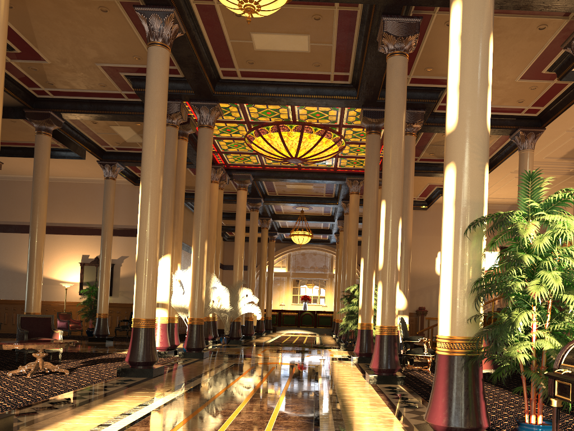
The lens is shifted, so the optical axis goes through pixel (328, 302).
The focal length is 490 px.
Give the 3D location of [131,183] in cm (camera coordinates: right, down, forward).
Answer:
(-788, -480, 1963)

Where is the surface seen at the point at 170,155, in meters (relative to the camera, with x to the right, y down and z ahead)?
(-3.63, -3.41, 11.29)

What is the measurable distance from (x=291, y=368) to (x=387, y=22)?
6.27 meters

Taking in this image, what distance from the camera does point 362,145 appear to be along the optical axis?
47.7 ft

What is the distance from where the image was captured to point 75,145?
15206 mm

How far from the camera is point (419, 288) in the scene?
2210 centimetres

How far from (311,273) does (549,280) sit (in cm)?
2994

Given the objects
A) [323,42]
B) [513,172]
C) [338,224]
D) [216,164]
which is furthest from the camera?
[338,224]

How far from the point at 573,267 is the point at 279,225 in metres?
25.3

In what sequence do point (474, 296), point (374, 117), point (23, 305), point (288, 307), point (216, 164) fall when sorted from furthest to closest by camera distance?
point (288, 307) > point (23, 305) > point (216, 164) > point (374, 117) > point (474, 296)

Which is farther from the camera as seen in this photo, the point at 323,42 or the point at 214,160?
the point at 214,160

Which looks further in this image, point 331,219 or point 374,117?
point 331,219

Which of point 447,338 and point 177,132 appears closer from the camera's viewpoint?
point 447,338

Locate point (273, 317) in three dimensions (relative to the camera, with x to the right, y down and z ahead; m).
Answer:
(-3.18, 0.96, 30.16)

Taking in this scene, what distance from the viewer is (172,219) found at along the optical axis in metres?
11.4

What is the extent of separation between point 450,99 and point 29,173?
2012cm

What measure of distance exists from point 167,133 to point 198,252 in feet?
9.38

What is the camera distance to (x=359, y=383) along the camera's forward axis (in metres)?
7.79

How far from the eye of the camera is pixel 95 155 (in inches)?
608

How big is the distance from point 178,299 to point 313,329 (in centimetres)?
1781

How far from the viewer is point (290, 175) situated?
17357mm

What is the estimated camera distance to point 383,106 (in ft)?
36.7

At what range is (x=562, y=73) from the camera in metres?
9.59
